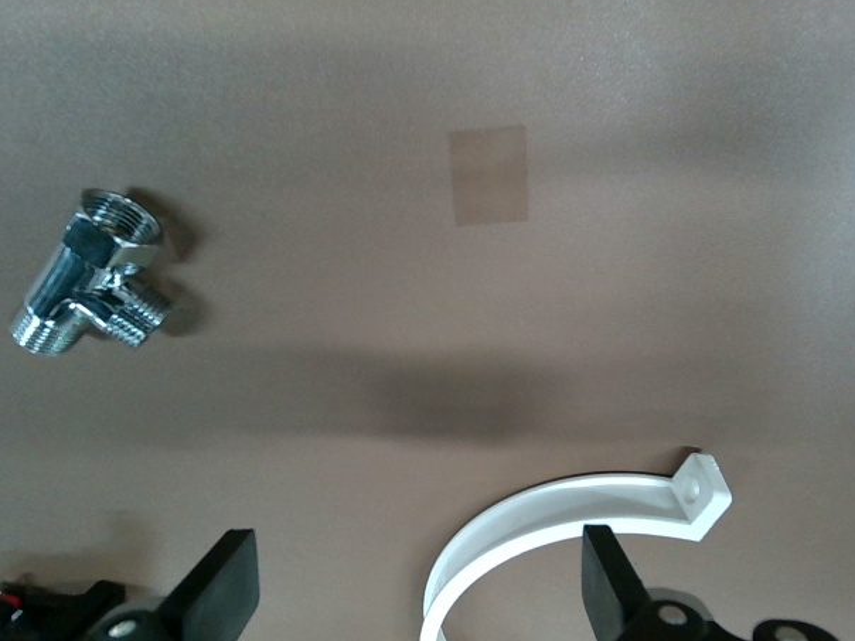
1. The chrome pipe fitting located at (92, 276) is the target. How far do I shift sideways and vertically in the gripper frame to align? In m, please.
0.102 m left and 0.078 m up
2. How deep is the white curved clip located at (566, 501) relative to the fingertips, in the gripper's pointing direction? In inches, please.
About 2.1 in
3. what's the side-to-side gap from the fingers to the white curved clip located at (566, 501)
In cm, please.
5.4 cm right
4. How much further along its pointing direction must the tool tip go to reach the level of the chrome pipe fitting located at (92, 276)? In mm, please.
About 10 mm
